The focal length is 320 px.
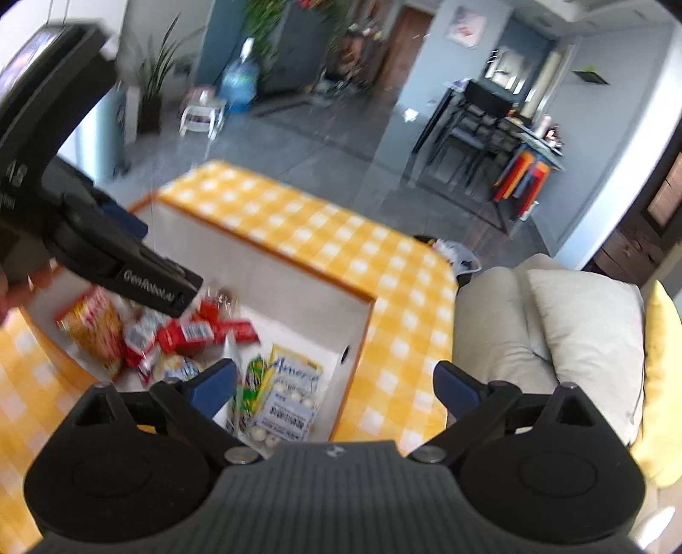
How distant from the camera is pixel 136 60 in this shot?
1.181 meters

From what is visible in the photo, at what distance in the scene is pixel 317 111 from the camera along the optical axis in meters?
2.623

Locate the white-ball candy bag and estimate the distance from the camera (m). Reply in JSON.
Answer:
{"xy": [285, 414], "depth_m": 0.286}

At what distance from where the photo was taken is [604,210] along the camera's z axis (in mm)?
1488

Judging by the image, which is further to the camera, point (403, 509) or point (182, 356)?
point (182, 356)

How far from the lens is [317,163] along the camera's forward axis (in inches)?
69.67

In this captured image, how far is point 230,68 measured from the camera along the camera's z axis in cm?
180.1

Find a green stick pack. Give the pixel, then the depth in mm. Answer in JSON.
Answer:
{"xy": [252, 379], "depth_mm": 311}

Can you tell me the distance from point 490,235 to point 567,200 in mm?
773

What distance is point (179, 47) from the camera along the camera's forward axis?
4.776 ft

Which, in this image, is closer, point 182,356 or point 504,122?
point 182,356

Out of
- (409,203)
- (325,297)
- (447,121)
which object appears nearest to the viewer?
(325,297)

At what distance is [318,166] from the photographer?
174.1 centimetres

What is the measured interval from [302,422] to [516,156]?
8.740 feet

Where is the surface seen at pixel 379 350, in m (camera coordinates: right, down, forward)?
(0.058, 0.085, 0.419)

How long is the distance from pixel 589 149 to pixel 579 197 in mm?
457

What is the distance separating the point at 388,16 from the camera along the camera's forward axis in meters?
3.896

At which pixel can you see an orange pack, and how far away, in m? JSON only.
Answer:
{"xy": [89, 323], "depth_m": 0.248}

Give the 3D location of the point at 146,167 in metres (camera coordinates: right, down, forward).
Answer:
(-0.889, -0.562, 1.232)

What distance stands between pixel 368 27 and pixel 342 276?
207.23 inches
